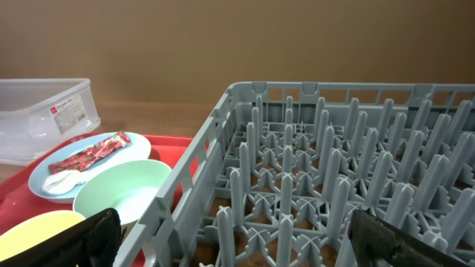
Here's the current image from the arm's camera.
1. Work out how far the red serving tray at (x=22, y=205) is from the camera's viewpoint.
A. 522 mm
B. 345 mm
B.
2. need to line the fingers up with the pale blue plate at (x=136, y=152), which way, left or right?
A. left
B. right
A.
3. How far would the fingers have to move in a straight line to touch the red wrapper at (x=79, y=162)?
A. 414 mm
B. 746 mm
A.
4. Relative to my gripper, is the red serving tray at (x=22, y=205) on the left or the right?
A. right
B. left
B.
